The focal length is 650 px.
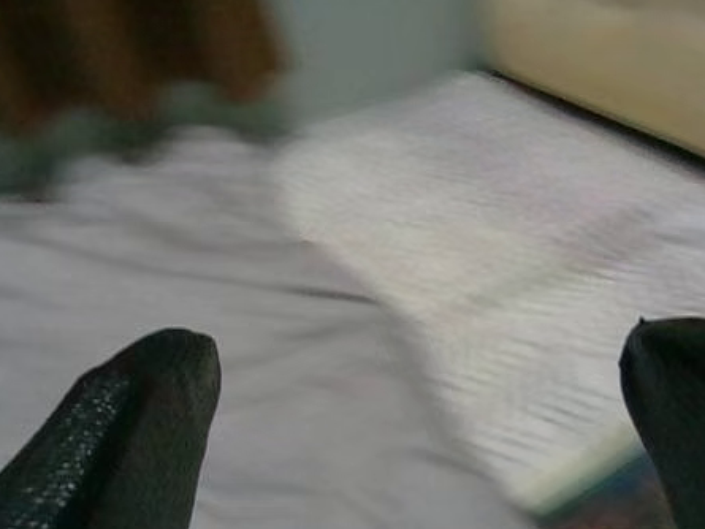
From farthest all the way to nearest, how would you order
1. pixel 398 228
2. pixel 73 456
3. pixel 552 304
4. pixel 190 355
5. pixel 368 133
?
1. pixel 368 133
2. pixel 398 228
3. pixel 552 304
4. pixel 190 355
5. pixel 73 456

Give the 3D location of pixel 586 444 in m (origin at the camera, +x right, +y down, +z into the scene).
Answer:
(0.161, 0.123, 0.426)

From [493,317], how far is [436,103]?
19.24 inches

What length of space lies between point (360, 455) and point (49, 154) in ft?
2.219

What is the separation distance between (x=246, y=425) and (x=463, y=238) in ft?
1.024

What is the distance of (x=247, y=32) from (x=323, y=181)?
213 mm

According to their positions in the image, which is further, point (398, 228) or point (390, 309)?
point (398, 228)

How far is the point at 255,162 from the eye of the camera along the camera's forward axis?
847 millimetres

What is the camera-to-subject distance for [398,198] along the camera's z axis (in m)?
0.763

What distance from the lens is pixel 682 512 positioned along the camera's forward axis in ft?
0.270

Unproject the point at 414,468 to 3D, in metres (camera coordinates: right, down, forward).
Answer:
(0.040, 0.132, 0.407)

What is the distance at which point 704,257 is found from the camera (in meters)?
0.569

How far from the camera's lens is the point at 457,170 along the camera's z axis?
0.788 meters

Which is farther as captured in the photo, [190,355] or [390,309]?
[390,309]

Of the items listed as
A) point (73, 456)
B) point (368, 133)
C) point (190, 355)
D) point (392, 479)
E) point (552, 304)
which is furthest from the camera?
point (368, 133)

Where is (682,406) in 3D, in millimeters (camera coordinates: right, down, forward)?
(43, 19, 81)

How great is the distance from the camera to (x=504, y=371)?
0.500 m

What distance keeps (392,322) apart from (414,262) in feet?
0.417

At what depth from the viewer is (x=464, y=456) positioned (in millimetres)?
408

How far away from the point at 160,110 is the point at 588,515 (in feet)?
2.445

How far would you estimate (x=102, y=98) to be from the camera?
2.686ft

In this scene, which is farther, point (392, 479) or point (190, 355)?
point (392, 479)

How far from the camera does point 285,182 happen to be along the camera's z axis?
0.845m
